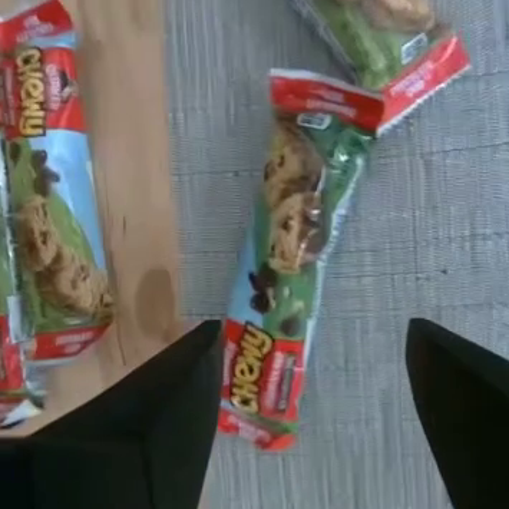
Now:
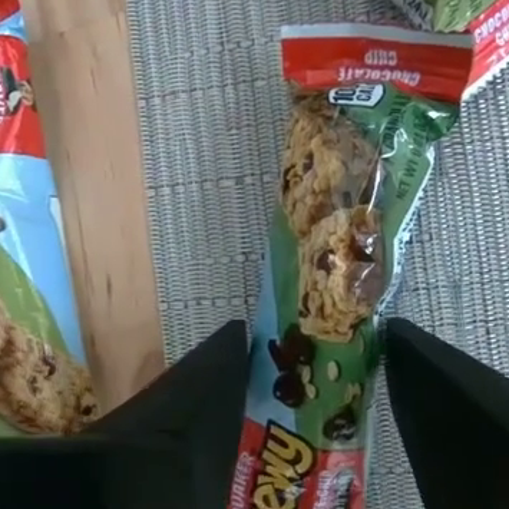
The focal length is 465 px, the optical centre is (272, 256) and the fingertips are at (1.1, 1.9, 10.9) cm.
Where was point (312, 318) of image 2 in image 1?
[276, 259]
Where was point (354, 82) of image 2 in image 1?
[315, 110]
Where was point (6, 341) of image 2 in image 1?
[56, 255]
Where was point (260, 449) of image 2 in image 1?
[239, 339]
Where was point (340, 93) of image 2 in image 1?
[304, 118]
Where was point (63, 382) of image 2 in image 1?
[93, 283]
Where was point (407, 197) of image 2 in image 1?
[341, 189]
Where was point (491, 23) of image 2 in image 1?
[403, 83]
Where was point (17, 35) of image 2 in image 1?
[70, 46]
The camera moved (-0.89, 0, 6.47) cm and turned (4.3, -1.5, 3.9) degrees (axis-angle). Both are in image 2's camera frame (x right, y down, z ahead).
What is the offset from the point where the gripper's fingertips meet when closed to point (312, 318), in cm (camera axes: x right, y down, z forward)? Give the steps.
Match in image 1: (276, 259)
Lens distortion: small
Without the rotation = (276, 259) rotated by (-4.3, 1.5, -3.9) degrees = (290, 293)
Parallax in y = 293 - 318 = -25 px
Pixels from centre = 293 - 256 = 37 px
Depth = (focal length * move down - pixels from centre * move ahead) / parallax = (465 * 0 - 37 * 6.47) / (-25) = (0 - 239.39) / (-25) = -239.39 / (-25) = 9.6 cm
Right of the camera = (x - centre x) * depth / focal length = (312 - 272) * 9.6 / 465 = 0.8 cm
Down from the camera = (y - centre y) * depth / focal length = (318 - 256) * 9.6 / 465 = 1.3 cm
From the fingertips = (right, down, depth) - fingertips = (0.8, 1.3, 9.6) - (1.1, 1.9, 10.9) = (-0.3, -0.6, -1.3) cm
Would closing now pinch that exact spot? maybe
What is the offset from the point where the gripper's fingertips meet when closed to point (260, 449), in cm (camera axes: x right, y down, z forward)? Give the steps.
Match in image 1: (239, 339)
Lens distortion: small
Without the rotation = (239, 339) rotated by (-4.3, 1.5, -3.9) degrees = (258, 377)
Parallax in y = 377 - 449 = -72 px
Pixels from centre = 377 - 256 = 121 px
Depth = (focal length * move down - pixels from centre * move ahead) / parallax = (465 * 0 - 121 * 6.47) / (-72) = (0 - 782.87) / (-72) = -782.87 / (-72) = 10.9 cm
Right of the camera = (x - centre x) * depth / focal length = (260 - 272) * 10.9 / 465 = -0.3 cm
Down from the camera = (y - centre y) * depth / focal length = (449 - 256) * 10.9 / 465 = 4.5 cm
From the fingertips = (right, down, depth) - fingertips = (-0.3, 4.5, 10.9) - (1.1, 1.9, 10.9) = (-1.4, 2.6, 0.0) cm
Would closing now pinch that exact spot? no
